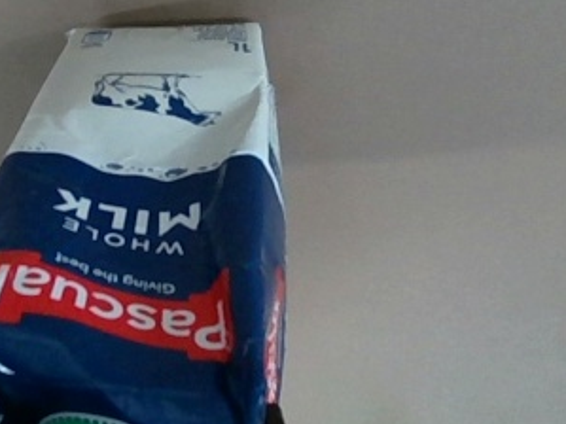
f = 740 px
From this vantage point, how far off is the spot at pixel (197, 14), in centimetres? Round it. 28
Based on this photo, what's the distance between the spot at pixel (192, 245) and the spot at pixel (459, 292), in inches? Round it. 10
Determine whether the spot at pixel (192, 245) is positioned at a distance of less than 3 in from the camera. No
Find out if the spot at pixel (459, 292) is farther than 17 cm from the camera Yes
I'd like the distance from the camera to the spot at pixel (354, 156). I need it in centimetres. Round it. 33
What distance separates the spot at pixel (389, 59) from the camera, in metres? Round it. 0.30
